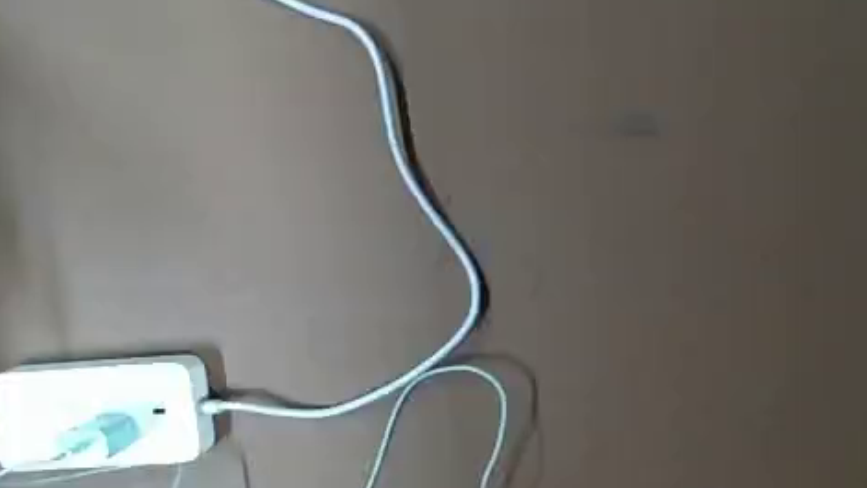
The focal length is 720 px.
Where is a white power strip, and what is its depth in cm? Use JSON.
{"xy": [109, 411], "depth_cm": 59.8}
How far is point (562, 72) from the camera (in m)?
0.572
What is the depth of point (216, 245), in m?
0.604
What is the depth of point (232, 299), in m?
0.609
